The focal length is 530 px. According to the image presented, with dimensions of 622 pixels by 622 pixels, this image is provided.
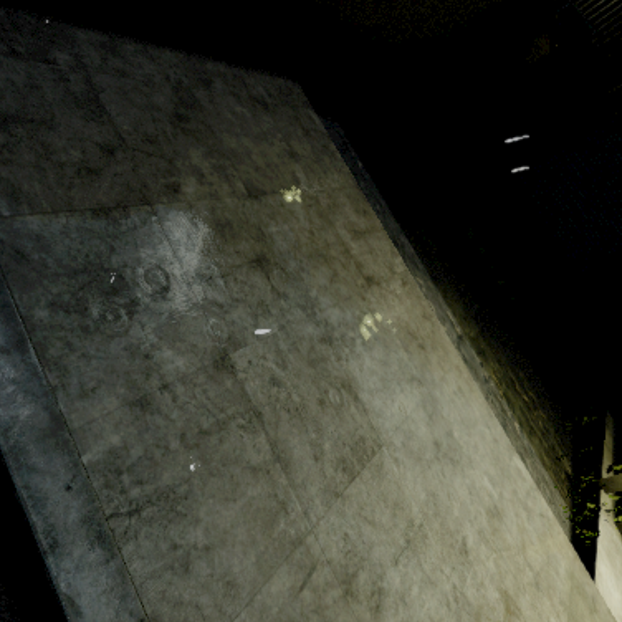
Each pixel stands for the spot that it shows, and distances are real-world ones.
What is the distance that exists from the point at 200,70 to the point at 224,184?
154 cm

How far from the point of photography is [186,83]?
4.88 meters

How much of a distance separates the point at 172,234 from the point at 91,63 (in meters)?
1.61

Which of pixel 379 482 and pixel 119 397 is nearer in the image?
pixel 119 397

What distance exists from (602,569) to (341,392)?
5473 millimetres

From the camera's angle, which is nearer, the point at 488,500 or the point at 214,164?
the point at 214,164

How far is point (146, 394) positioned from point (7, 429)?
81 cm

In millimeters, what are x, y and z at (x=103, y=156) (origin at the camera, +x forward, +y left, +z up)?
(3648, 1523, 1132)

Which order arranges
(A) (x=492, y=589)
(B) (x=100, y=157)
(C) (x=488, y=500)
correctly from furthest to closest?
(C) (x=488, y=500) → (A) (x=492, y=589) → (B) (x=100, y=157)

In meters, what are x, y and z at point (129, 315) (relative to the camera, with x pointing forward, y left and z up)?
(3.28, 1.14, -0.01)

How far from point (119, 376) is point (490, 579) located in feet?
12.7

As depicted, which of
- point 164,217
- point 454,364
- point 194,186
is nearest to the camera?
point 164,217

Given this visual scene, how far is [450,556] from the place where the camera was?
15.8 feet

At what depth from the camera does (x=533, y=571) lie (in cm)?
580

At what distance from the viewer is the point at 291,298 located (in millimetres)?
4677

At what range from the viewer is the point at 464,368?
6809mm

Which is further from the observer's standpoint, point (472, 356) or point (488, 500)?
point (472, 356)

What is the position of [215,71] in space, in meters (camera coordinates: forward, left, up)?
(5.42, 1.06, 2.62)

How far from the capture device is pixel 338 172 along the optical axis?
262 inches

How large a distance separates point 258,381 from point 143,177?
176 cm

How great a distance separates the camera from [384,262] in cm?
647

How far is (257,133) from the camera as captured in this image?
551cm

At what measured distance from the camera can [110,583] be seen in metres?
2.59
